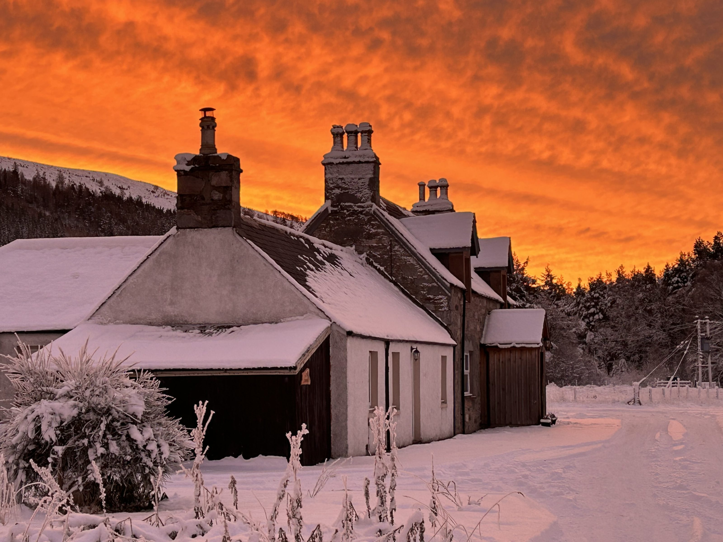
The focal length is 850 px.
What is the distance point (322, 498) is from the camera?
35.4 ft

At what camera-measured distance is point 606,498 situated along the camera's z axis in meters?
11.9

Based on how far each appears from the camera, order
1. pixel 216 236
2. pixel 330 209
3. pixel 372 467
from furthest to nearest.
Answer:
pixel 330 209
pixel 216 236
pixel 372 467

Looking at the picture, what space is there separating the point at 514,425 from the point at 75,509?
20747 mm

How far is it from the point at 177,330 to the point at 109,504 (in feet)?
26.9

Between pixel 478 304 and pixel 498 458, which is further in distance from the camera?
pixel 478 304

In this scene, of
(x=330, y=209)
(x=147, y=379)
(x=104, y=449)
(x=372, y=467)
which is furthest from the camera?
(x=330, y=209)

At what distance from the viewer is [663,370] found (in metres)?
74.0

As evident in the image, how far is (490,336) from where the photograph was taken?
2848 cm

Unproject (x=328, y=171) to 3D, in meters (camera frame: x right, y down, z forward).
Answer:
(-1.05, -3.15, 26.89)

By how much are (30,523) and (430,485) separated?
11.0 ft

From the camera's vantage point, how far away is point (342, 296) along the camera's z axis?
19.6 meters

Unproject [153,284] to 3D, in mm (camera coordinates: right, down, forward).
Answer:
(-4463, 284, 18297)

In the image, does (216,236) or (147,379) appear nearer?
(147,379)

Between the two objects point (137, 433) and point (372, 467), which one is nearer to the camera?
point (137, 433)

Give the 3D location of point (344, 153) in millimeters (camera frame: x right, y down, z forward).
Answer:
(-530, -3692, 26812)

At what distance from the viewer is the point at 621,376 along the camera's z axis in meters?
71.9

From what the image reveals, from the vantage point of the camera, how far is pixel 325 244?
23.3m

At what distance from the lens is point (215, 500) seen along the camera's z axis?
7.91 m

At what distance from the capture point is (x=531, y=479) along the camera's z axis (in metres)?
13.8

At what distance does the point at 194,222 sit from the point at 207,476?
6389 mm

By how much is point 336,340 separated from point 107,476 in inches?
316

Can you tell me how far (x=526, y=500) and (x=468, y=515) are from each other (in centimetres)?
204
